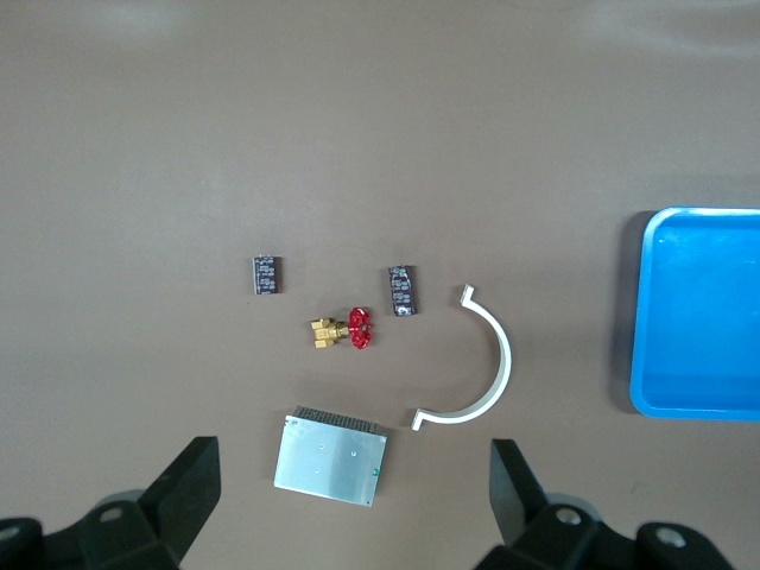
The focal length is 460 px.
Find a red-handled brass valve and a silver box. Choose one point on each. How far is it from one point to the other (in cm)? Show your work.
Red-handled brass valve: at (328, 329), depth ≈ 57.8 cm
Silver box: at (330, 451), depth ≈ 57.9 cm
Gap across the image ≈ 15.5 cm
Depth gap = 57.9 - 57.8 = 0.1 cm
Distance = sqrt(gap across the image^2 + depth gap^2) = sqrt(15.5^2 + 0.1^2) = 15.5 cm
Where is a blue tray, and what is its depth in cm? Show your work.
Location: (695, 371)
Edge pixels: (695, 208), (695, 418)
Size in the image = 418 - 208 = 210 px
Actual size ≈ 26.1 cm
Distance = focal length * actual size / size in the image = 460 * 26.1 / 210 = 57.2 cm
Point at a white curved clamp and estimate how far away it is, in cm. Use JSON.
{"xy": [483, 404], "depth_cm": 58.4}
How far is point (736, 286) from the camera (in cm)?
58.3
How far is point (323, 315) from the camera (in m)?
0.60
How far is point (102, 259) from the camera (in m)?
0.59
